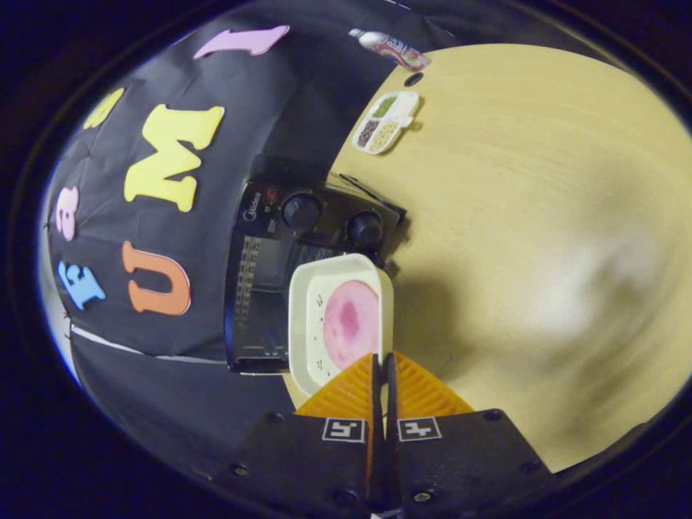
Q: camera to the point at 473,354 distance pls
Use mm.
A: Estimated at 187 mm.
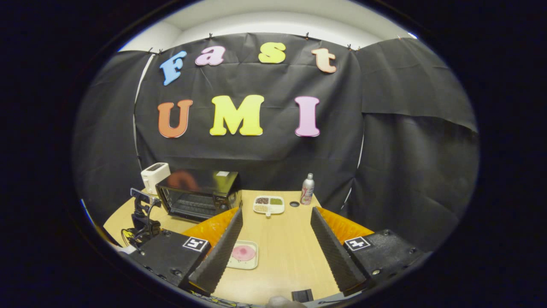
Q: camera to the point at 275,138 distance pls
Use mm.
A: Estimated at 833 mm.
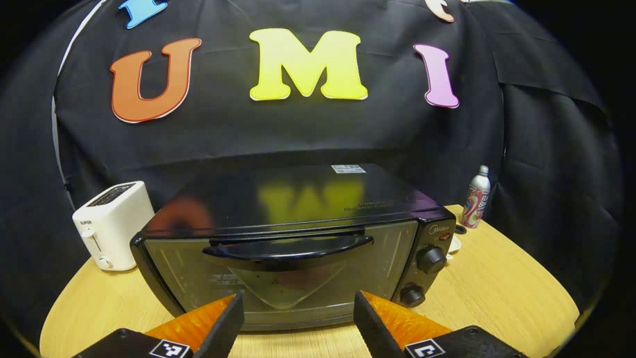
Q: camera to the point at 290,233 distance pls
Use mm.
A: Estimated at 155 mm.
